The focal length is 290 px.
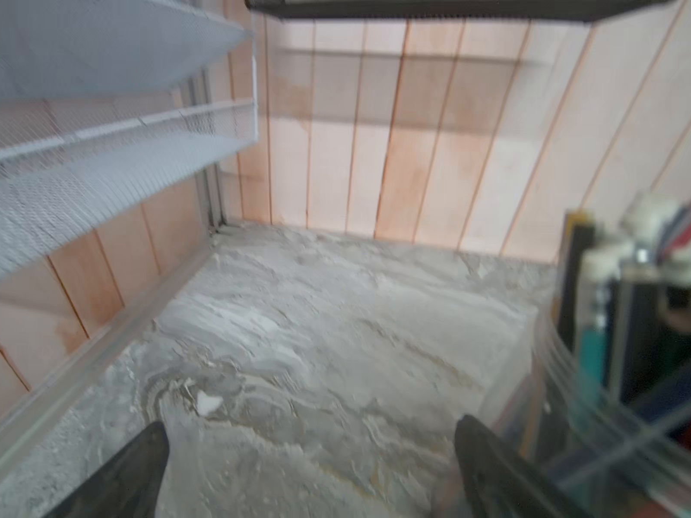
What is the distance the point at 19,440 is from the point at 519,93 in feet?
1.895

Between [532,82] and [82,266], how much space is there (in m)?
0.548

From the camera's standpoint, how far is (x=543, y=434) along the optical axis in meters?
0.105

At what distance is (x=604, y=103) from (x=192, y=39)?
46.5cm

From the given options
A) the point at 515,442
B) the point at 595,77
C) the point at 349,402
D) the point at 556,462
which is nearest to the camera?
the point at 556,462

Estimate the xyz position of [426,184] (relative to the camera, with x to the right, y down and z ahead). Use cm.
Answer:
(11.5, -10.1, 44.1)

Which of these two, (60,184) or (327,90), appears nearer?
(60,184)

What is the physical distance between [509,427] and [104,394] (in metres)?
0.276

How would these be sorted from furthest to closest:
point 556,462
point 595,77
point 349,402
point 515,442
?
point 595,77 → point 349,402 → point 515,442 → point 556,462

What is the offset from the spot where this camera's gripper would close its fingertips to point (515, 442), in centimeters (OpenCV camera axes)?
(7.7, 1.8, 2.9)

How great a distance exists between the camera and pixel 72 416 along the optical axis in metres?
0.196

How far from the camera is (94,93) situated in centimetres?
24.7

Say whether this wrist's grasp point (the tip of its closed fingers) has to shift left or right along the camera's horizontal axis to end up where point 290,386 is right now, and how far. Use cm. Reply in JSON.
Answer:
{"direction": "left", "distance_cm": 3.6}

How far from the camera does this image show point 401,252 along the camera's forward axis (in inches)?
16.29

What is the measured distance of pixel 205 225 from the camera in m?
0.452

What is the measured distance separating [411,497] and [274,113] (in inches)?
16.98

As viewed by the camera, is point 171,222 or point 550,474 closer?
point 550,474

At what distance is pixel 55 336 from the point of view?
0.856 feet

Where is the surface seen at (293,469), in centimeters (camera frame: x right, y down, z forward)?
(-3.5, 13.0, 18.8)

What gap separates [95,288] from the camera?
0.958 feet

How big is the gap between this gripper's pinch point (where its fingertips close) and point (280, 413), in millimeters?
141

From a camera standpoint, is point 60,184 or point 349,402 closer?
point 60,184

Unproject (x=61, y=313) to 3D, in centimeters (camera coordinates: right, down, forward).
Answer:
(-28.7, 5.2, 26.3)

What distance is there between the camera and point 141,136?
0.179m

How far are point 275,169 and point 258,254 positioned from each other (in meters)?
0.145

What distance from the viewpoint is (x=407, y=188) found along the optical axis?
44.5 centimetres

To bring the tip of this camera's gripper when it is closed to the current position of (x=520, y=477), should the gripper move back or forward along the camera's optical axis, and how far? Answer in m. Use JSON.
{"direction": "back", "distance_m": 0.022}
